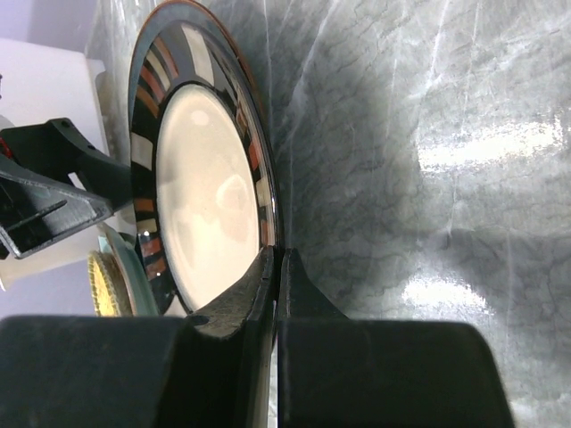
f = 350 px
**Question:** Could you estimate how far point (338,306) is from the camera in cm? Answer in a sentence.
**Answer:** Looking through the camera, point (338,306) is about 19.3 centimeters away.

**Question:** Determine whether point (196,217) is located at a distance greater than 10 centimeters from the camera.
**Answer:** yep

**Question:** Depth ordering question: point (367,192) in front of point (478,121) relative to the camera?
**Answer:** nope

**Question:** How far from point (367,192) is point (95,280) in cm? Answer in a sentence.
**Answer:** Point (95,280) and point (367,192) sit about 43.1 centimeters from each other.

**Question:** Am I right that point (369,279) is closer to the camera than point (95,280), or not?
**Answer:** yep

